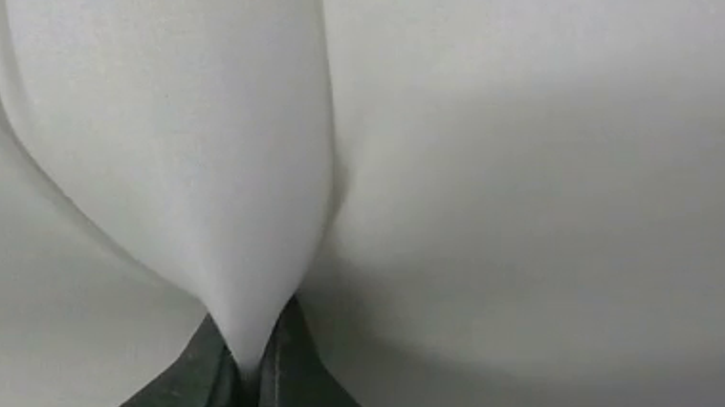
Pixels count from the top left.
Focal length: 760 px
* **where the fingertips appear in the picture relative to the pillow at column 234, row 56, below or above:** Below.
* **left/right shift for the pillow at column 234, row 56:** 0.5 cm left.
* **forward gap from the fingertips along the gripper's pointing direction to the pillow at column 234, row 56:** 3.6 cm.
